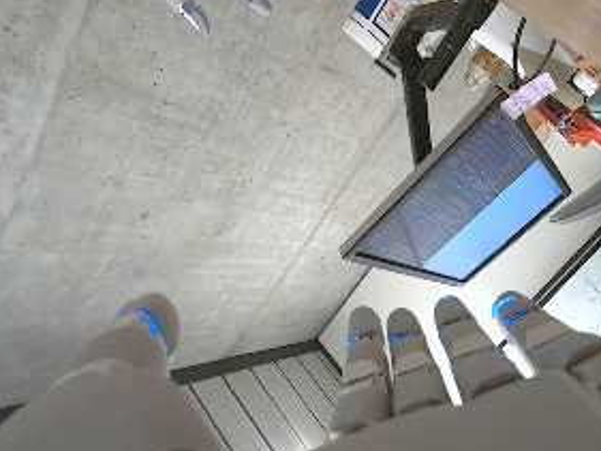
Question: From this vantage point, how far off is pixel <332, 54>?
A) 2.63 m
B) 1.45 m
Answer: B

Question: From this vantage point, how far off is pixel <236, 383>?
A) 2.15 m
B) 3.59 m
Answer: A

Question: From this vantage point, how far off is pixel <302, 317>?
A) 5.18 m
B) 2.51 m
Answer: B

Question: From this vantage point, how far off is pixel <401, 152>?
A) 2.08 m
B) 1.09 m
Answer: A

